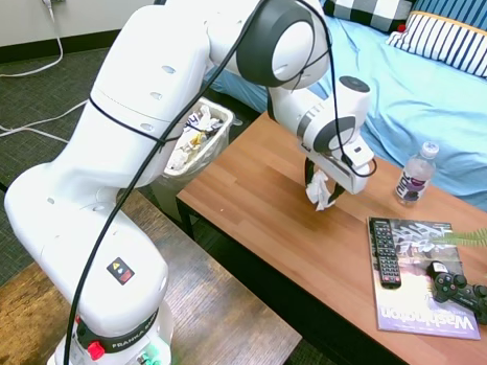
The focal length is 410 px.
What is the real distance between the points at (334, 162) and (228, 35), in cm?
58.3
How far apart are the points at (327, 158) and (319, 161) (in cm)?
3.2
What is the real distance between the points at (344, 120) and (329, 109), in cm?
3.6
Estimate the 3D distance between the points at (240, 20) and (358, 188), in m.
0.603
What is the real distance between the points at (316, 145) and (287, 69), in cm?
38.6
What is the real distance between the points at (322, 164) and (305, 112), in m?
0.220
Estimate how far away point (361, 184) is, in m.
0.909
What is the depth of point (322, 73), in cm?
62.4
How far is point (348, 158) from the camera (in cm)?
88.0
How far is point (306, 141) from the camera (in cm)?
81.6
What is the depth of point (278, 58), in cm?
42.8
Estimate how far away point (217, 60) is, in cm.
48.0
